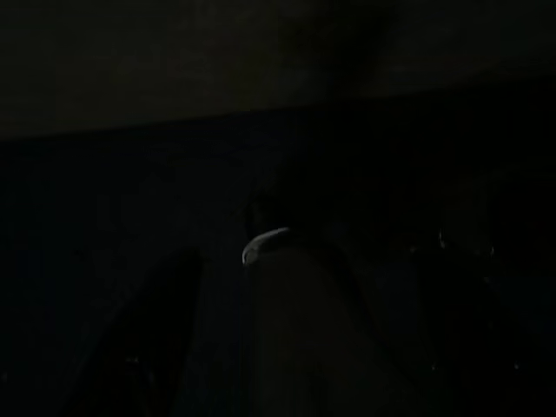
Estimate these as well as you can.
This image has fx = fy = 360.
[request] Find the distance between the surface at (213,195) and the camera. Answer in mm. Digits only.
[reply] 589
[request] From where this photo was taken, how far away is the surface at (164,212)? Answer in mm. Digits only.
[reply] 586
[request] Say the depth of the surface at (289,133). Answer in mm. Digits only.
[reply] 588
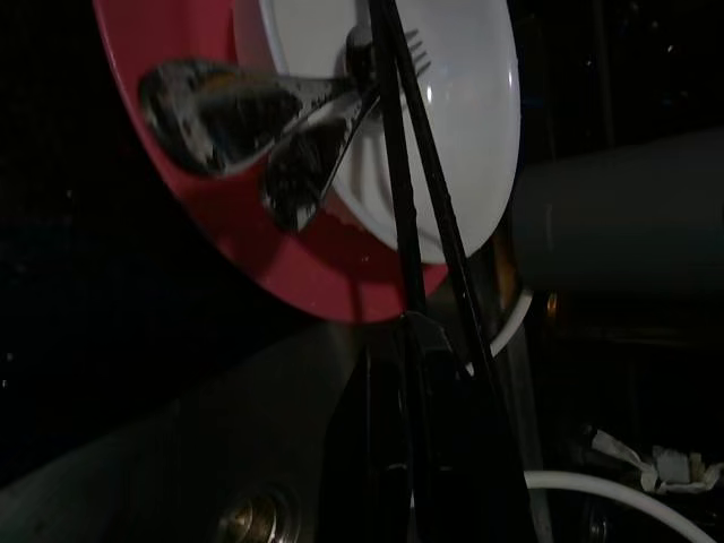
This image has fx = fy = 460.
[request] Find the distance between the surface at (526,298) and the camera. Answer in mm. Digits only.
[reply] 389
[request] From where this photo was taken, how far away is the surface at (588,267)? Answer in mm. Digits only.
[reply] 327
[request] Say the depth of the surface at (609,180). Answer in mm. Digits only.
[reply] 316
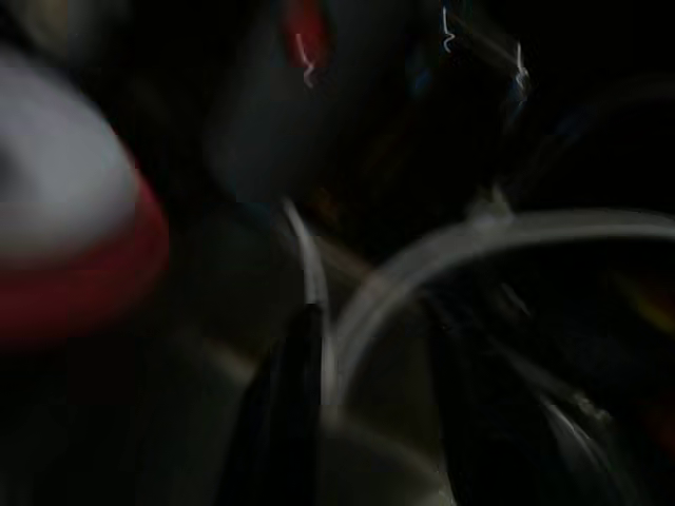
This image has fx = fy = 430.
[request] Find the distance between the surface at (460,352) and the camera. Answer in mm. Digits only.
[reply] 82
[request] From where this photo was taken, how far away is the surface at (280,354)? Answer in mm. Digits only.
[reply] 84
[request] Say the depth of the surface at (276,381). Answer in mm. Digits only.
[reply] 76
